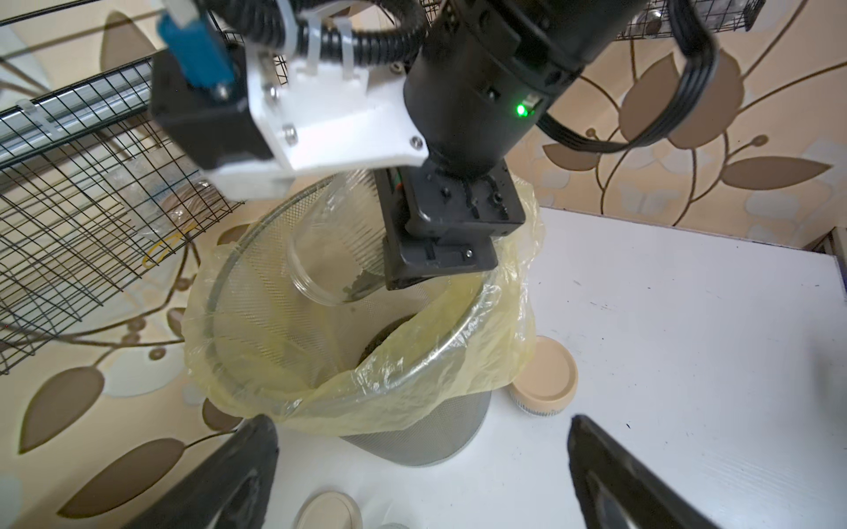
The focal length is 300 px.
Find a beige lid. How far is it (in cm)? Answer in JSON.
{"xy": [542, 388], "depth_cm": 33.8}
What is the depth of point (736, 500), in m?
0.30
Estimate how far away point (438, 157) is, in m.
0.14
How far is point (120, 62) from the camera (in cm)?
29.4
